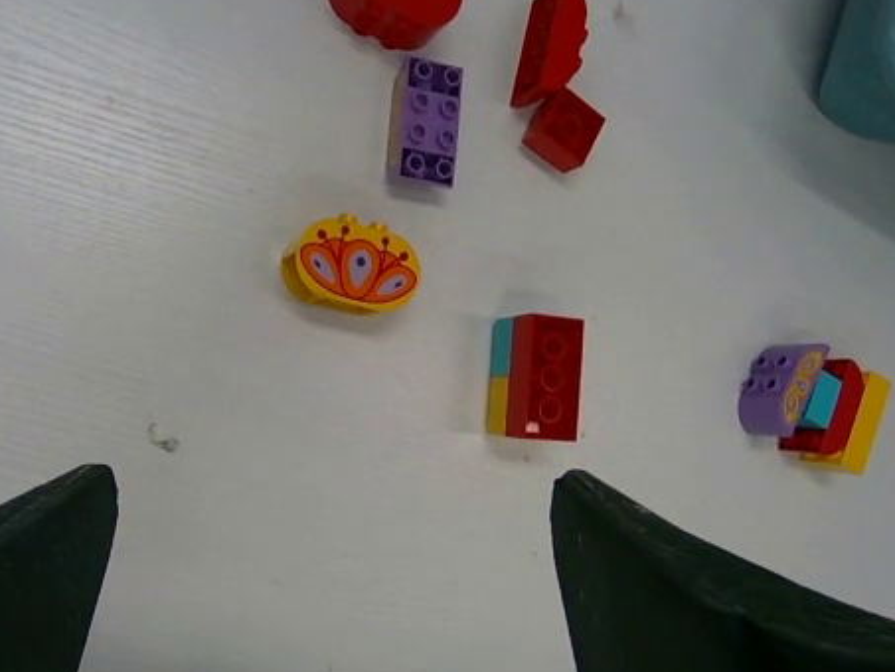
**Question:** Taking x as the pixel column, increasing rightward, which object would argmin over x return: the yellow brick @ x=852, y=461 or the yellow-orange lego @ x=348, y=265?
**Answer:** the yellow-orange lego

**Question:** Placing cropped thumbnails of the purple brick @ x=779, y=384 and the yellow-orange lego @ x=348, y=265 side by side in their original left-to-right order, which would be at the right end, the purple brick @ x=779, y=384 or the yellow-orange lego @ x=348, y=265?
**Answer:** the purple brick

**Question:** If objects in the photo were listed from top to bottom, which of the yellow-orange lego @ x=348, y=265 or the purple brick @ x=779, y=384 would come earlier?
**Answer:** the yellow-orange lego

**Question:** Swiping the purple brick @ x=779, y=384 toward the gripper: left or right, from the camera's view?
**Answer:** left

